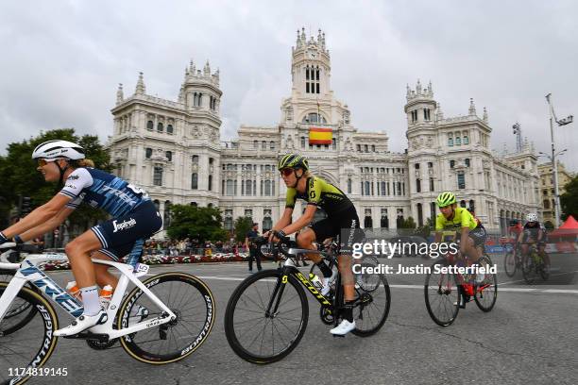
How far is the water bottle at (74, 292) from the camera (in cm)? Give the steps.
Endpoints: (68, 282), (80, 301)
True span ≈ 20.8 cm
Apparent span = √((80 - 68)² + (301 - 282)²) = 22 px
Focal length ≈ 340 px
Depth = focal length × true span / apparent span = 340 × 20.8 / 22 = 321.5 cm
